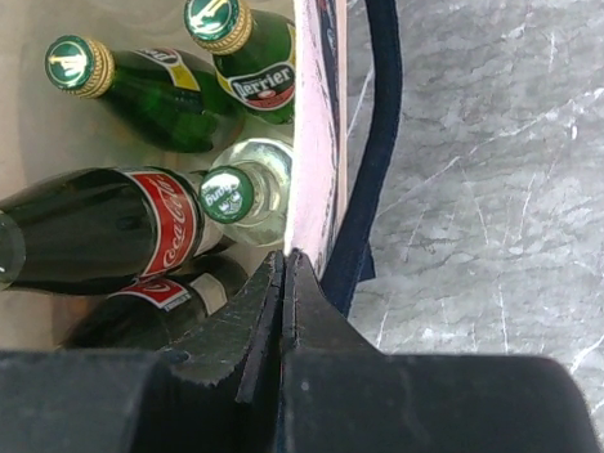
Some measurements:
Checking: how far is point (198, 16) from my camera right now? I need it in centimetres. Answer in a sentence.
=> From where the picture was taken, point (198, 16) is about 21.1 cm away.
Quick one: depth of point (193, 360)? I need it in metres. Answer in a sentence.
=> Point (193, 360) appears at a camera distance of 0.073 m.
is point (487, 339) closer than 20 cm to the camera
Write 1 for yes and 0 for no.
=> 0
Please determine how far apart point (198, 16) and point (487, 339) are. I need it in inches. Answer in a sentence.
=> The 3D distance between point (198, 16) and point (487, 339) comes to 12.1 in.
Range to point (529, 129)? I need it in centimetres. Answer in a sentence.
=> The range from the camera to point (529, 129) is 36.6 cm.
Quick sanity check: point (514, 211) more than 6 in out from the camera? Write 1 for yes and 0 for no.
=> 1
